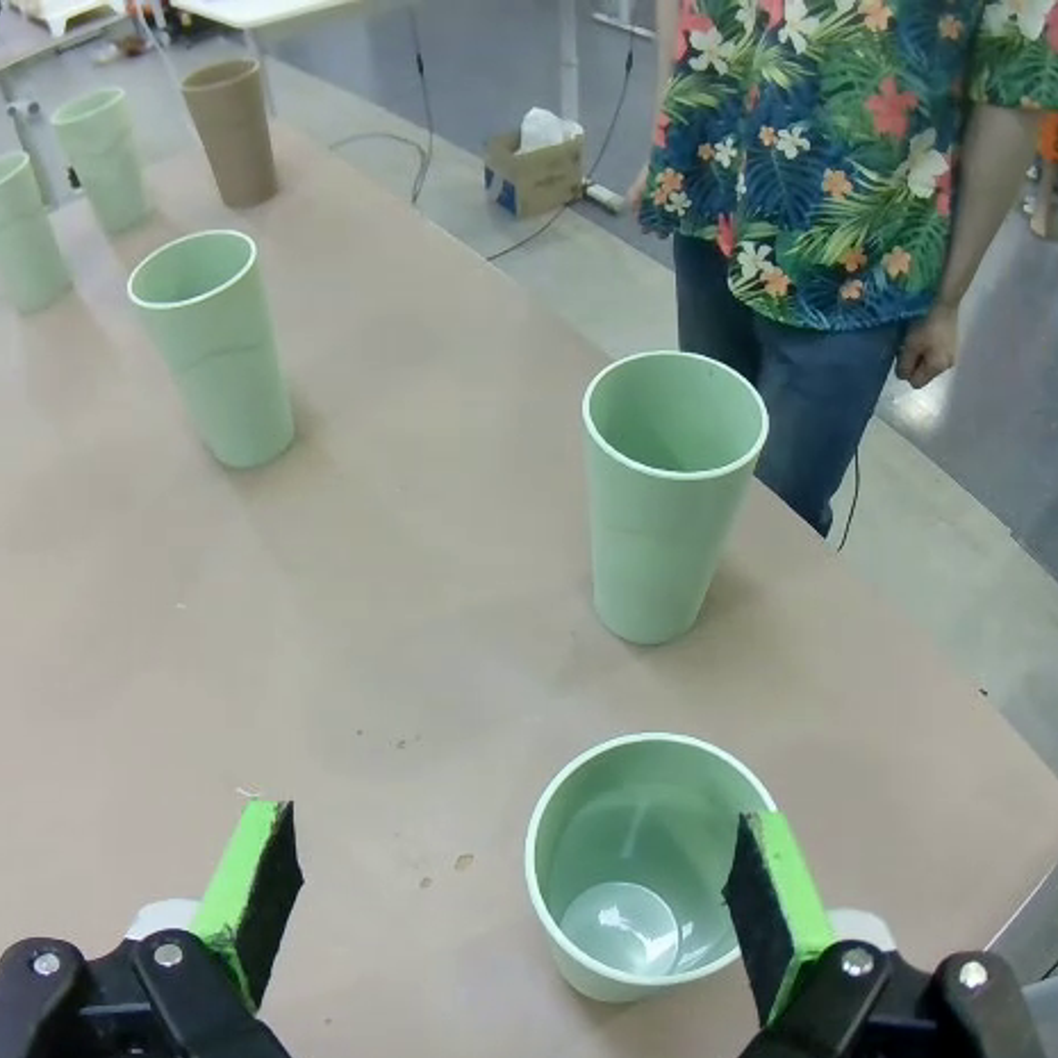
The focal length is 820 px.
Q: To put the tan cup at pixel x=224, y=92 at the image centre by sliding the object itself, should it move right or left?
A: Right.
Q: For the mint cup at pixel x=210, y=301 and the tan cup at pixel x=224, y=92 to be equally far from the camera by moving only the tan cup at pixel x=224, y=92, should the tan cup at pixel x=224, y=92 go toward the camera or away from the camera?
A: Toward the camera.
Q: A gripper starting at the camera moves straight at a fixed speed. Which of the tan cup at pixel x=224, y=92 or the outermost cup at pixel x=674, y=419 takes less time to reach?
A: The outermost cup.
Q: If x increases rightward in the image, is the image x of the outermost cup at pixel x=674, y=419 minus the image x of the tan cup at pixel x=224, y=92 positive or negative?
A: Positive.
